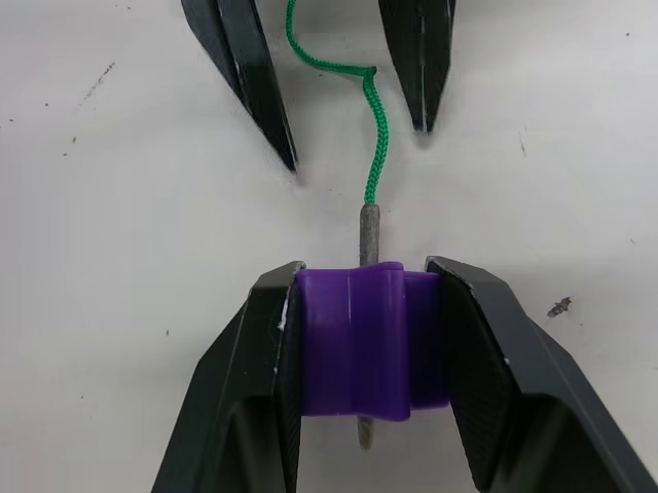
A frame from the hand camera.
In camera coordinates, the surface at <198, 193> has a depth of 11.4 cm.
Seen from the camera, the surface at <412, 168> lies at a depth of 11.2 cm.
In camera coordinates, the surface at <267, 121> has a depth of 10.5 cm.
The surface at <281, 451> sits 6.3 cm from the camera.
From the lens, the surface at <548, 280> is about 10.2 cm away.
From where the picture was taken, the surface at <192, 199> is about 11.4 cm away.
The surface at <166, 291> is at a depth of 10.7 cm.
